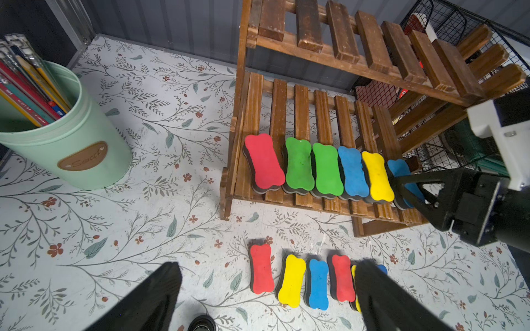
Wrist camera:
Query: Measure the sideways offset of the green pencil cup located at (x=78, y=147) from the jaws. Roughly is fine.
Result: 244mm to the left
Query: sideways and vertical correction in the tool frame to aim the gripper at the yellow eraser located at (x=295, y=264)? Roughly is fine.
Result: 54mm to the right, then 209mm down
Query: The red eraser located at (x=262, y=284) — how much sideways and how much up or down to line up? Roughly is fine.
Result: 4mm to the left, then 213mm down
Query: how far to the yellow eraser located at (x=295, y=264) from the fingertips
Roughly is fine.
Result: 267mm
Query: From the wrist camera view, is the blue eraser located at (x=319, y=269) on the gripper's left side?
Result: Nope
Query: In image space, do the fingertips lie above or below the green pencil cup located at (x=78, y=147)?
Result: Below
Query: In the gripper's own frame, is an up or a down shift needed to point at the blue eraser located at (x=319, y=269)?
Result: Down
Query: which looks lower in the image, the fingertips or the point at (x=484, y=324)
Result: The point at (x=484, y=324)
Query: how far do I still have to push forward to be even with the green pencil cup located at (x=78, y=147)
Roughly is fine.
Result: 164mm
